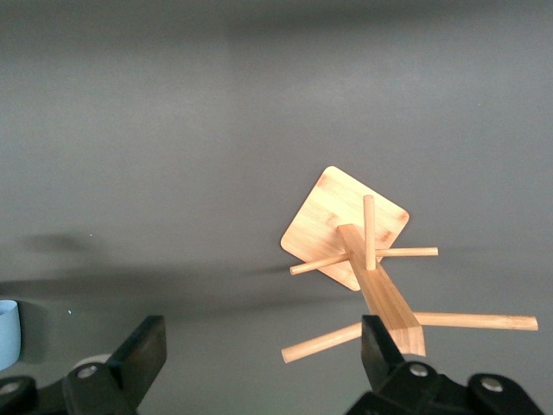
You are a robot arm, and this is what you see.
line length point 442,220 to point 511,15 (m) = 0.324
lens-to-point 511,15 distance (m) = 0.499
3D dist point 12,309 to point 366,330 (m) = 0.696
